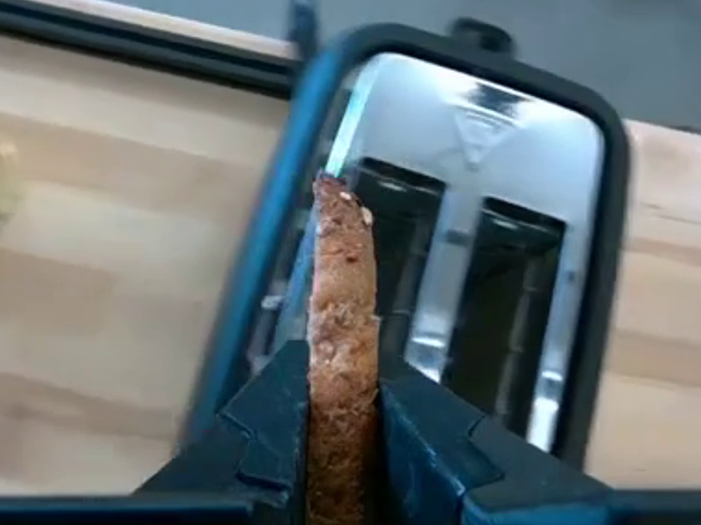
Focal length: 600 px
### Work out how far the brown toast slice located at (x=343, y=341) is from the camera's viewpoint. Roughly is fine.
Approx. 9 centimeters

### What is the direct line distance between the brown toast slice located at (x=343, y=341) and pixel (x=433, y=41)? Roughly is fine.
Approx. 19 centimeters

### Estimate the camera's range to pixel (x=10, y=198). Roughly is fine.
Approx. 37 centimeters

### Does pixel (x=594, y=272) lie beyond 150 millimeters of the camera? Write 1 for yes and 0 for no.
1

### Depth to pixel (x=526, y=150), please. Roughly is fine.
Approx. 24 centimeters

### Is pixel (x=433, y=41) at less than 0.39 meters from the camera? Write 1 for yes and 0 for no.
1

